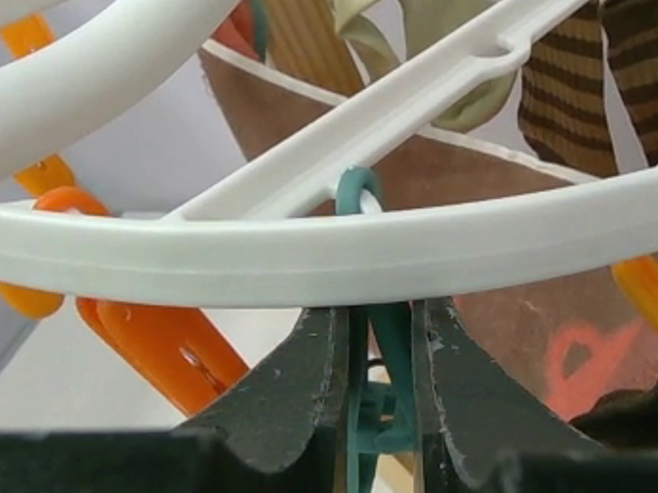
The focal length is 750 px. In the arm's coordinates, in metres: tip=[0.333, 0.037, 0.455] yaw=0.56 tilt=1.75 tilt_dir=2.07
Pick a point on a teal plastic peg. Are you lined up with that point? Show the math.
Teal plastic peg: at (370, 431)
Spot straight below the gripper: (388, 290)
Offset right in the picture ~ -0.004 m
Offset up in the picture ~ -0.028 m
Picture right, in the arm's axes = (cos(yaw), sin(yaw)) = (cos(0.56), sin(0.56)) = (0.847, 0.531)
Picture up, in the arm's axes = (-sin(yaw), cos(yaw)) = (-0.531, 0.847)
Move = offset right * picture right + offset up * picture up = -0.004 * (0.847, 0.531) + (-0.028) * (-0.531, 0.847) = (0.011, -0.026) m
Target = tip + move = (0.333, 0.037) + (0.011, -0.026) = (0.344, 0.011) m
Length of the move = sqrt(0.011**2 + (-0.026)**2) = 0.028 m
Lined up (within 0.02 m)? 0.028 >= 0.02, so no
